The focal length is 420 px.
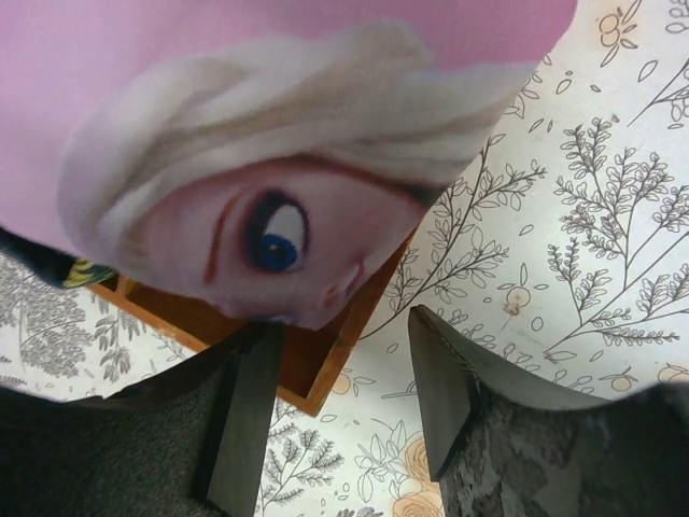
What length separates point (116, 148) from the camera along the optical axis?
0.088m

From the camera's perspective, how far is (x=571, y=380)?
0.570ft

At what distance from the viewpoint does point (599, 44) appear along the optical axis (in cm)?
13.1

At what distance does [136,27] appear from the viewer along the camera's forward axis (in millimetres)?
76

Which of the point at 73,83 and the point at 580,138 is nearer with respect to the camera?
the point at 73,83

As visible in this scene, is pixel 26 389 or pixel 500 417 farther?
pixel 26 389

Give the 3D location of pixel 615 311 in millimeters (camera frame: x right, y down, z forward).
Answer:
(101, 18, 159)

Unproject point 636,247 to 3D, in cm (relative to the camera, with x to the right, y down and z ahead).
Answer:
(10.3, -0.6, 14.9)

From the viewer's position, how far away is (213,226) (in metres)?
0.095

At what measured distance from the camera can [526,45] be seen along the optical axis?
74mm

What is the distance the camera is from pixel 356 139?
86 mm

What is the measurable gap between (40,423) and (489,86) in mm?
84

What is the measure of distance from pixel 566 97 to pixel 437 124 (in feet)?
0.269

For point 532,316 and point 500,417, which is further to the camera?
point 532,316

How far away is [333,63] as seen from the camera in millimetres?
77

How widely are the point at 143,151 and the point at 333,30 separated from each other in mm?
46

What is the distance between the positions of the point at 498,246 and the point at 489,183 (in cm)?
2.5

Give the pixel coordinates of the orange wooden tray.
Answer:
[323, 361]
